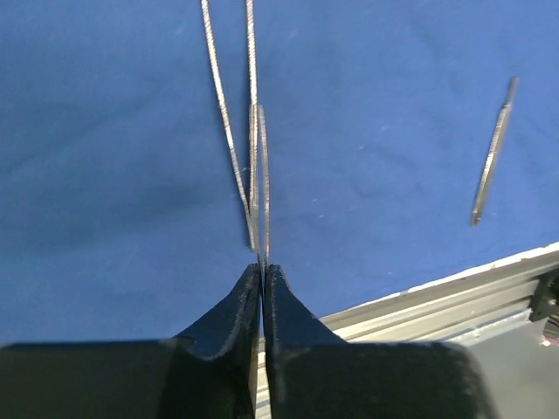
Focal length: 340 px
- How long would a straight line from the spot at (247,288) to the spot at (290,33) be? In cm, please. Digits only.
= 13
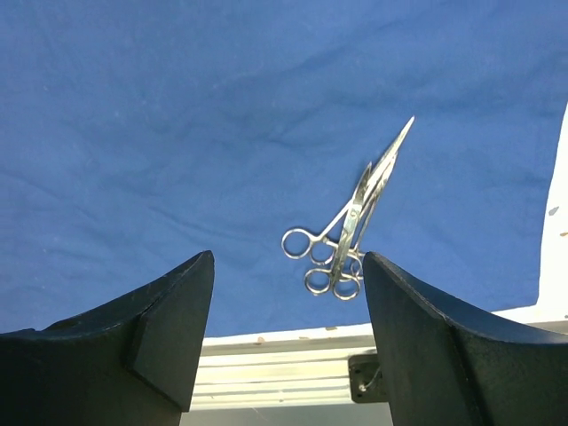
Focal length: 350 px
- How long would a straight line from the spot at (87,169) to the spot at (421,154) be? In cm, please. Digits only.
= 28
